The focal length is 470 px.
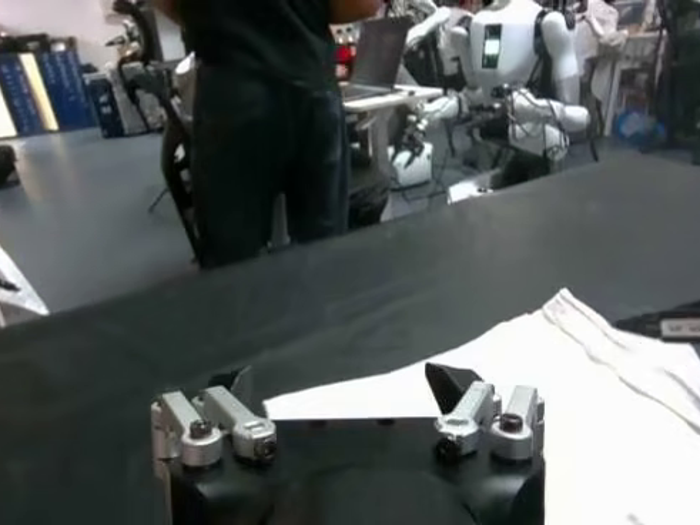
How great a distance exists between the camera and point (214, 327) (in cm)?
47.0

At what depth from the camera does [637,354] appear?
35.6 cm

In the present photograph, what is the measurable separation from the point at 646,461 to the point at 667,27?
3.60 meters

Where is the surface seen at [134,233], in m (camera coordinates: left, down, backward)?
(1.347, -0.183, -2.848)

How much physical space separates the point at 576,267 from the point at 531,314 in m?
0.11

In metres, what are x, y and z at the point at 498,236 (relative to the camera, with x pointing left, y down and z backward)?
(-0.185, -0.033, -0.599)

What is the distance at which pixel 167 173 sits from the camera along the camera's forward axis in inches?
62.43

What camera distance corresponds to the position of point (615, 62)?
345.0 cm

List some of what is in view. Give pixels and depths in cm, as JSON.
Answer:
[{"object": "shirt", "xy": [608, 393], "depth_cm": 34.0}]

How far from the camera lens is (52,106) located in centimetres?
573.6

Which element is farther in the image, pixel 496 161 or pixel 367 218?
pixel 496 161

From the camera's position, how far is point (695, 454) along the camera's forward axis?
29.4cm

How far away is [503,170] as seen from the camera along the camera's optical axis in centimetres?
234.1

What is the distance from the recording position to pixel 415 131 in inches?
82.41

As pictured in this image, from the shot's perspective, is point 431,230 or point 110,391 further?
point 431,230

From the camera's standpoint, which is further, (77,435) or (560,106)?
(560,106)

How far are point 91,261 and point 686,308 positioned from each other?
2.80 m

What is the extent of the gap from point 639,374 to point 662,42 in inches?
142.49
